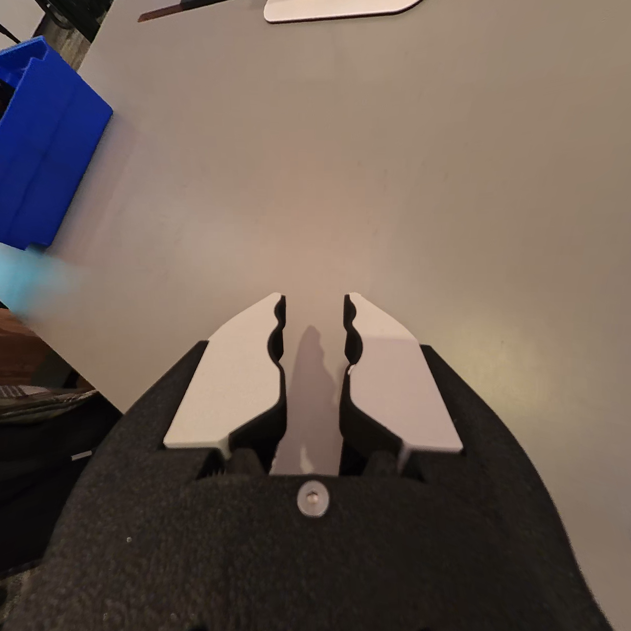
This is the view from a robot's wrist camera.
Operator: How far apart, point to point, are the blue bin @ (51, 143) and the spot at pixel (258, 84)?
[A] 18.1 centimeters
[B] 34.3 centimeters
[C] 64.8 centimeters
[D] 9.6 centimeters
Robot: [B] 34.3 centimeters
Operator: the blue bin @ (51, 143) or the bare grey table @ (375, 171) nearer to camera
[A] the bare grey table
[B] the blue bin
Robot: [A] the bare grey table
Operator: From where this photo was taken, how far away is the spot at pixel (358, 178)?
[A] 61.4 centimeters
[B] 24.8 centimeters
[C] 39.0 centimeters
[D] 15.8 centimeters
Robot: [B] 24.8 centimeters
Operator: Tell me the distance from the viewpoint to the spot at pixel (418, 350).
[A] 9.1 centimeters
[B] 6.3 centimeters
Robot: [A] 9.1 centimeters
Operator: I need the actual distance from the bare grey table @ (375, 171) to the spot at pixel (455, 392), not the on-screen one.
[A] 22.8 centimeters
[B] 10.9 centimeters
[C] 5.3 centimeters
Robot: [A] 22.8 centimeters
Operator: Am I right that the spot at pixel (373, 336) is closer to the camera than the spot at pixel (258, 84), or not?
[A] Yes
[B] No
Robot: [A] Yes
